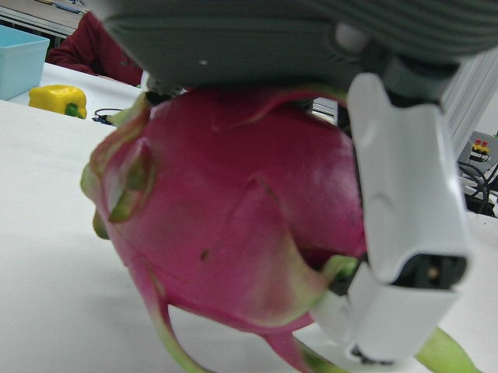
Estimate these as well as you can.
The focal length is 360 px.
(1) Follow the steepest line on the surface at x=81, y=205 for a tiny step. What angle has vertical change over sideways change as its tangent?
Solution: 0°
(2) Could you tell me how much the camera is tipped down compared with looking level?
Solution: 21°
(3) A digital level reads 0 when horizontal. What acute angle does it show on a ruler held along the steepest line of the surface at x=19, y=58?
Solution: 86°
